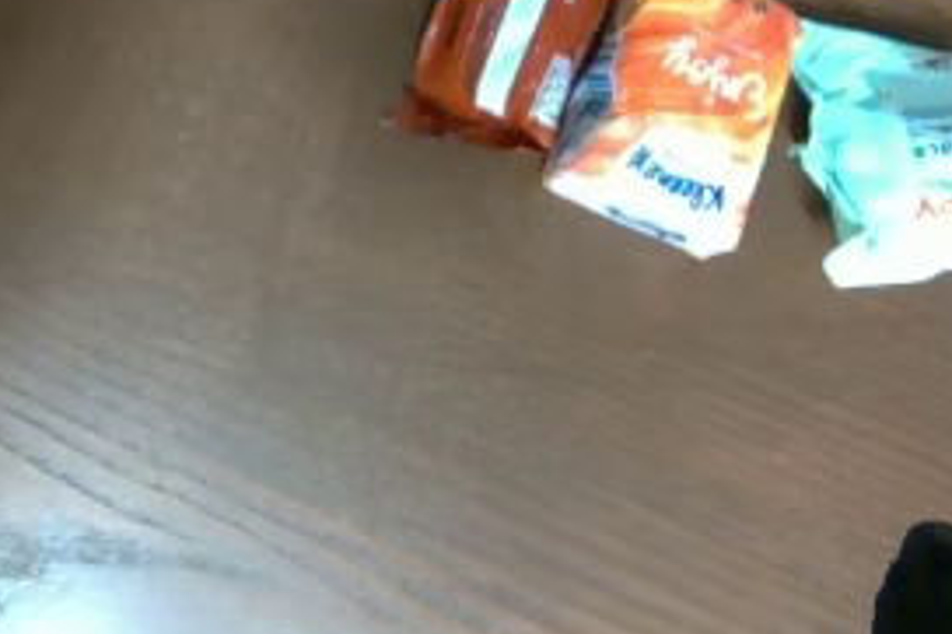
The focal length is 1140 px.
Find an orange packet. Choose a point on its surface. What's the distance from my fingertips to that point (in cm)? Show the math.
Where the fingertips would meet: at (316, 590), depth ≈ 9.5 cm
Orange packet: at (680, 92), depth ≈ 30.5 cm
Forward = object depth - fingertip depth = 30.5 - 9.5 = 21.0 cm
Right of the fingertips ≈ 9.6 cm
Down from the fingertips ≈ -5.9 cm
Total distance = sqrt(forward^2 + right^2 + down^2) = sqrt(21.0^2 + 9.6^2 + (-5.9)^2) = 23.8 cm
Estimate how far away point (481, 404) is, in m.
0.332
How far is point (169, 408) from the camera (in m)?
0.330
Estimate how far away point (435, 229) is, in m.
0.336
